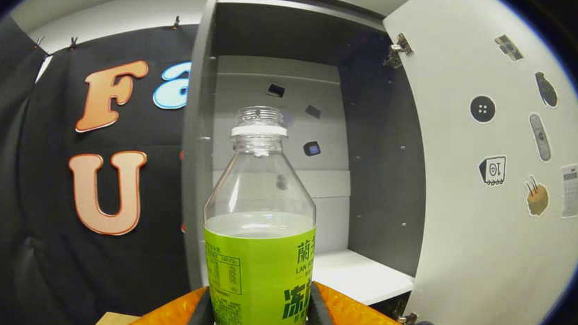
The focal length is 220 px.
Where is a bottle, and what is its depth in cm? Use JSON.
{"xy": [258, 206], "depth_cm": 10.4}
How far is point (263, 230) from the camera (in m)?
0.098
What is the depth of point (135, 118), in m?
0.610
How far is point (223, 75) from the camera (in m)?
0.538
